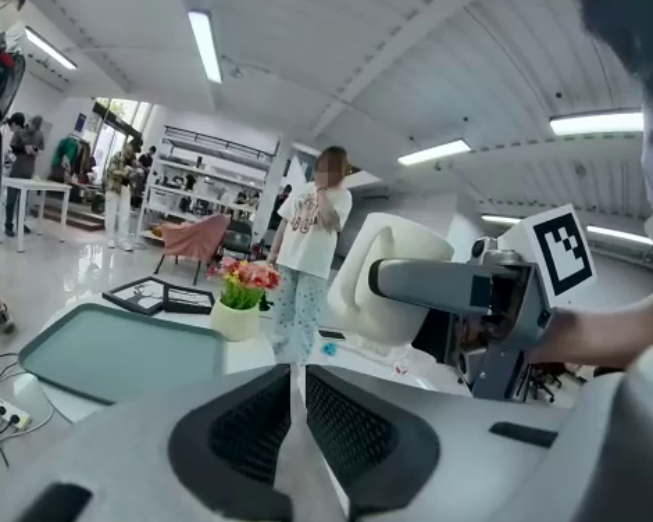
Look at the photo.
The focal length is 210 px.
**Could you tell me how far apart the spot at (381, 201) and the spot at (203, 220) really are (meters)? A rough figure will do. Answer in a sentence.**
A string stretched from the spot at (381, 201) to the spot at (203, 220) would measure 5.04 m.

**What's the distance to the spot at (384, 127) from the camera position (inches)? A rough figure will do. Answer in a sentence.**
In this image, the depth of the spot at (384, 127) is roughly 116 in.

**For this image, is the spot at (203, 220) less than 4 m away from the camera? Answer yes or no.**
yes

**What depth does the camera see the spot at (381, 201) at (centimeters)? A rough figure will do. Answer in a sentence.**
The estimated depth of the spot at (381, 201) from the camera is 592 cm.

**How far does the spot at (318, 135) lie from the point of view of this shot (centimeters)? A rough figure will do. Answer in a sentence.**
Looking through the camera, the spot at (318, 135) is about 373 cm away.

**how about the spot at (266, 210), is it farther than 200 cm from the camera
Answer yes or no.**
yes

